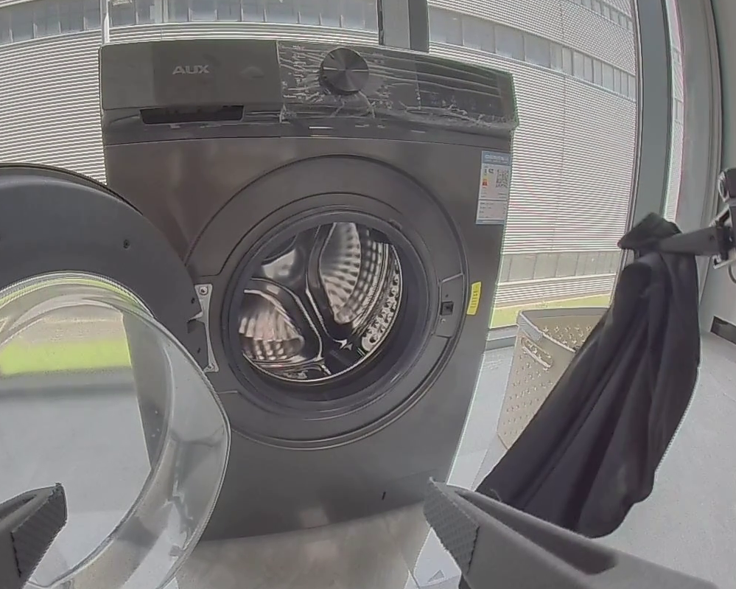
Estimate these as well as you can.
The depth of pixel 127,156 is three hundred sixty-five millimetres.
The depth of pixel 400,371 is six hundred forty-three millimetres.
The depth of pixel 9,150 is six hundred ninety-four millimetres.
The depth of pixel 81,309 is two hundred forty-four millimetres.
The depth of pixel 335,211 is five hundred four millimetres.
